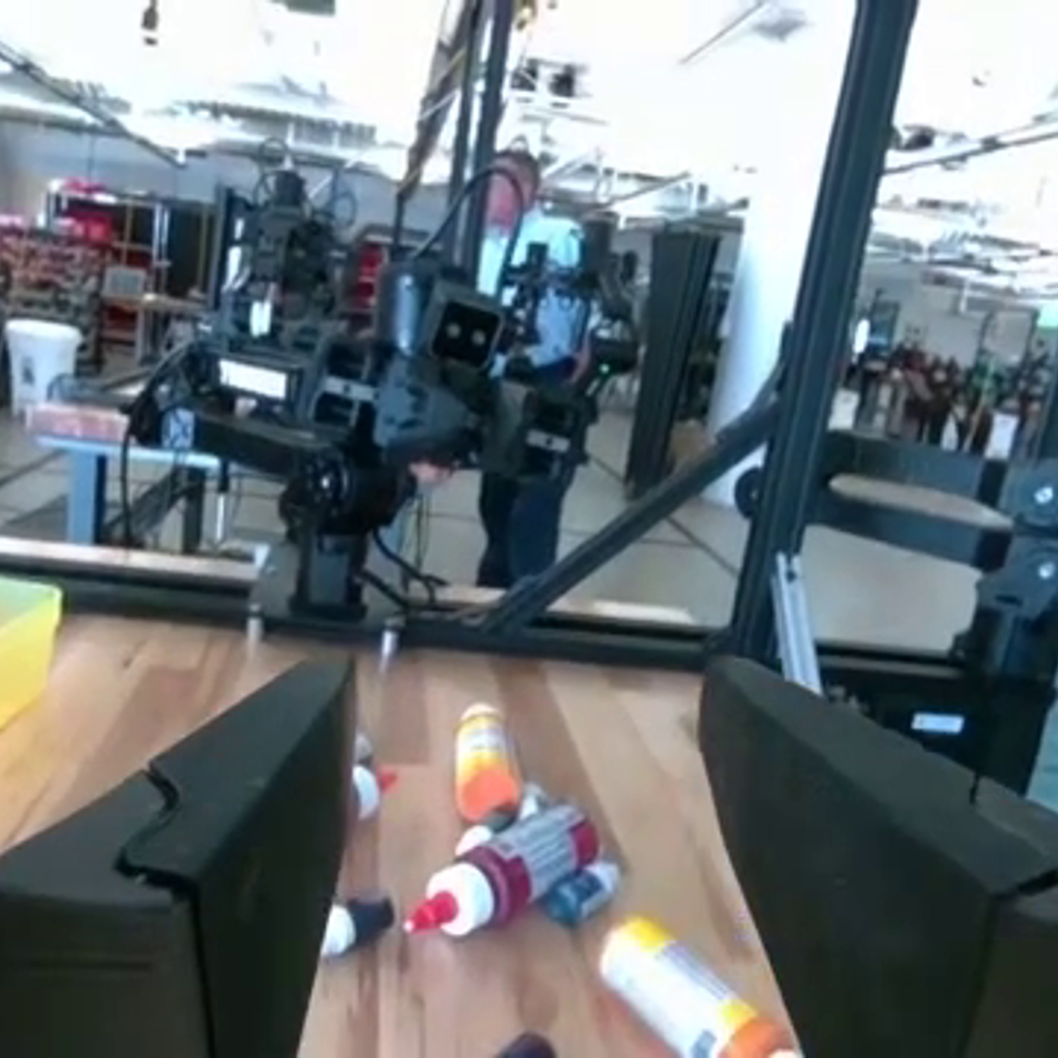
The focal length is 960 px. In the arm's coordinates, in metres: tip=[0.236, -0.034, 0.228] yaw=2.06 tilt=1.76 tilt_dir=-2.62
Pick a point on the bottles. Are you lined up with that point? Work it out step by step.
Bottles: pixel (512, 853)
Where the gripper would land if lowered vertically: below the picture
Error right in the picture ≈ 0.038 m
Error up in the picture ≈ 0.314 m
Picture right, in the arm's axes = (cos(yaw), sin(yaw)) = (cos(2.06), sin(2.06)) = (-0.470, 0.883)
Picture up, in the arm's axes = (-sin(yaw), cos(yaw)) = (-0.883, -0.470)
Move = error right · picture right + error up · picture up = 0.038 · (-0.470, 0.883) + 0.314 · (-0.883, -0.470) = (-0.295, -0.114) m
New position = tip + move = (0.236, -0.034) + (-0.295, -0.114) = (-0.059, -0.148) m
Length of the move = √((-0.295)² + (-0.114)²) = 0.316 m
Lined up (within 0.02 m)? 0.316 ≥ 0.02, so no
